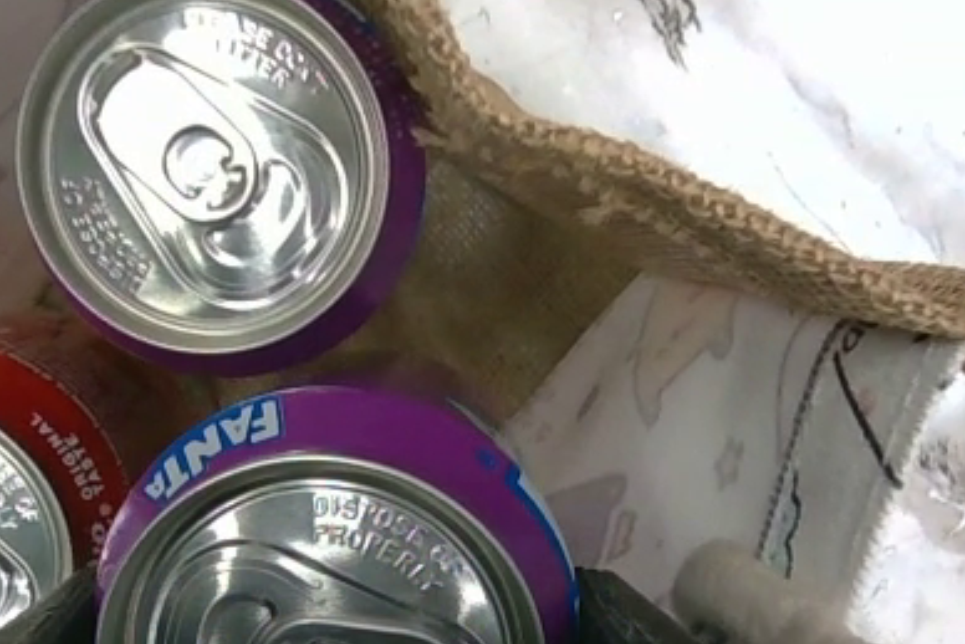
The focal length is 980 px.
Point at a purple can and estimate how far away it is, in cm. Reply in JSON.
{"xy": [222, 160], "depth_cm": 14.0}
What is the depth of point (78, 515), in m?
0.15
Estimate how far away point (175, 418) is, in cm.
18.8
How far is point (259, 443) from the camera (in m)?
0.12
